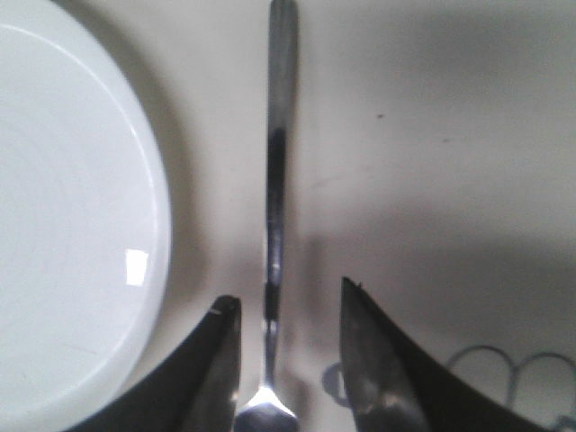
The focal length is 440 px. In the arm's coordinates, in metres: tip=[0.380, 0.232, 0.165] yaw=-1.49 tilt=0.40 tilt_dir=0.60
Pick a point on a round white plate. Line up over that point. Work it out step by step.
Round white plate: pixel (85, 213)
Going straight down, the gripper lands at: (322, 290)
Offset right in the picture ~ -0.089 m
Offset up in the picture ~ 0.030 m
Picture right, in the arm's axes = (cos(yaw), sin(yaw)) = (cos(-1.49), sin(-1.49)) = (0.081, -0.997)
Picture up, in the arm's axes = (-sin(yaw), cos(yaw)) = (0.997, 0.081)
Move = offset right * picture right + offset up * picture up = -0.089 * (0.081, -0.997) + 0.030 * (0.997, 0.081) = (0.023, 0.091) m
Goal = tip + move = (0.380, 0.232) + (0.023, 0.091) = (0.403, 0.323) m
Length of the move = sqrt(0.023**2 + 0.091**2) = 0.094 m
Lined up to begin with (within 0.02 m)? 0.094 >= 0.02, so no
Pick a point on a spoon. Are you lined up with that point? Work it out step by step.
Spoon: pixel (265, 414)
Going straight down, the gripper lands at: (322, 290)
Offset right in the picture ~ -0.019 m
Offset up in the picture ~ -0.041 m
Picture right, in the arm's axes = (cos(yaw), sin(yaw)) = (cos(-1.49), sin(-1.49)) = (0.081, -0.997)
Picture up, in the arm's axes = (-sin(yaw), cos(yaw)) = (0.997, 0.081)
Move = offset right * picture right + offset up * picture up = -0.019 * (0.081, -0.997) + (-0.041) * (0.997, 0.081) = (-0.042, 0.016) m
Goal = tip + move = (0.380, 0.232) + (-0.042, 0.016) = (0.338, 0.248) m
Length of the move = sqrt((-0.042)**2 + 0.016**2) = 0.045 m
Lined up (within 0.02 m)? 0.045 >= 0.02, so no
